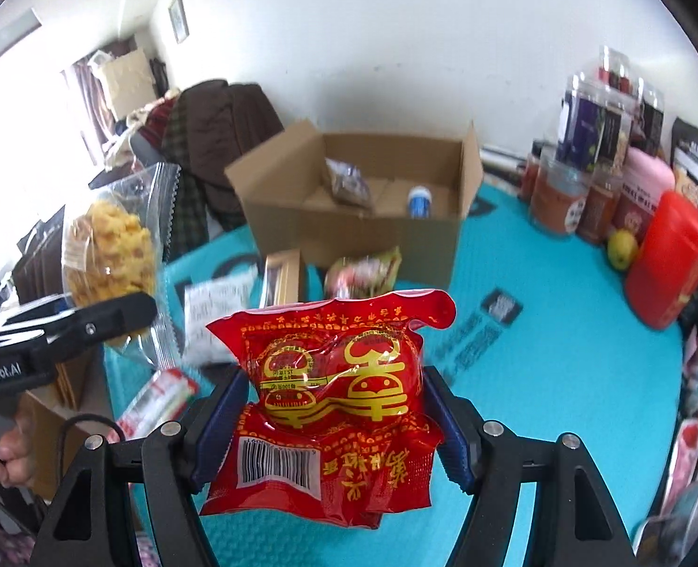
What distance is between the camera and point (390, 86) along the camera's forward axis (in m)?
0.60

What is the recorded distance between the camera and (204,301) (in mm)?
255

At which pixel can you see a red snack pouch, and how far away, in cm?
[333, 393], 8.9 cm

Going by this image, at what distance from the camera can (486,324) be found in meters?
0.25

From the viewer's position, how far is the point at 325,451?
0.284 feet

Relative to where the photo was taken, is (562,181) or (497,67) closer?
(562,181)

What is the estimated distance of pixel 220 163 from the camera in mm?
713

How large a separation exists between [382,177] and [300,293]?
0.986 ft

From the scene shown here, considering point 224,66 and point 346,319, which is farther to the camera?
point 224,66

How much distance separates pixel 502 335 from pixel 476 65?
0.53m

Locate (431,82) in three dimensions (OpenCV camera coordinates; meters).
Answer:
(0.191, -0.453, 0.520)

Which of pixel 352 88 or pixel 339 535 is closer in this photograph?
pixel 339 535

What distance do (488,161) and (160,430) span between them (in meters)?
0.59

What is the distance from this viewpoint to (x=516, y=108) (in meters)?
0.42

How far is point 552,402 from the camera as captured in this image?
186 millimetres

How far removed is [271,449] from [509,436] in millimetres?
77

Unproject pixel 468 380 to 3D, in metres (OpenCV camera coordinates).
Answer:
(0.099, 0.079, 0.216)

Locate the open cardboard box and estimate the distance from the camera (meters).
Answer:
[352,233], 0.267 meters

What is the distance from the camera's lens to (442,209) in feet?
1.27
